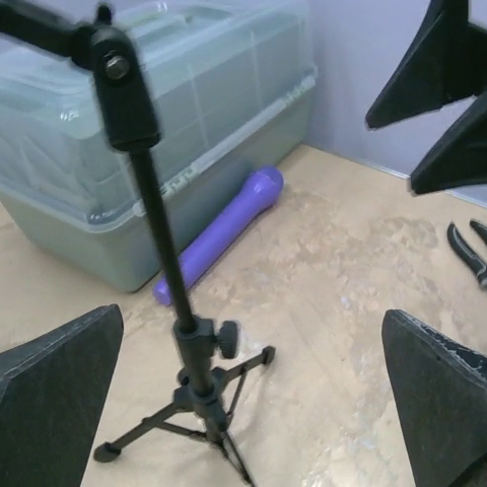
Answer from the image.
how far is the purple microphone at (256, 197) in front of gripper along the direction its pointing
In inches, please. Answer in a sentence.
In the pointing direction, the distance still to close between the jaws and the purple microphone at (256, 197) is 13.3 inches.
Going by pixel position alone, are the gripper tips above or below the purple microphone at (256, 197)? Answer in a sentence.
In the photo, the gripper tips are below the purple microphone at (256, 197).
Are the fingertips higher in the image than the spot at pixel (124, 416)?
Yes.
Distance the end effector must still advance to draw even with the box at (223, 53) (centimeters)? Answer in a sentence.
To be level with the box at (223, 53), the gripper must still advance 40.6 centimeters.
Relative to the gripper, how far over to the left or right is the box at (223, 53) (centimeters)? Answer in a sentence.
The side-to-side move that centers the gripper on the box at (223, 53) is 4.8 centimeters to the left.
